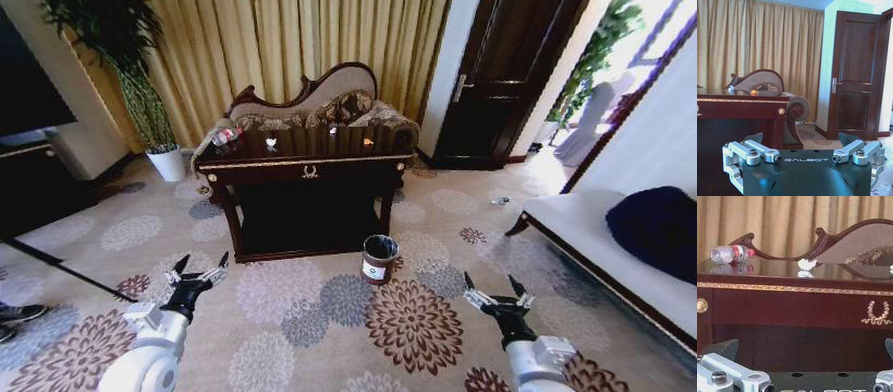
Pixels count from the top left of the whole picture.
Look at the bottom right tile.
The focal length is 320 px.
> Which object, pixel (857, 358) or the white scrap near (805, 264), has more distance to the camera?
It would be pixel (857, 358).
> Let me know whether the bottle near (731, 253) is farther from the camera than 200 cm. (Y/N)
N.
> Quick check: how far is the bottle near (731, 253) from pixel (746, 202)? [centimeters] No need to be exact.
That's roughly 195 cm.
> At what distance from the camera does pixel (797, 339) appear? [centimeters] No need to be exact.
Somewhere near 142 cm.
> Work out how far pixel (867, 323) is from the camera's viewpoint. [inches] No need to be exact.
Approximately 39 in.
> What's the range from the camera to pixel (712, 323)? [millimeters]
Maybe 946 mm.
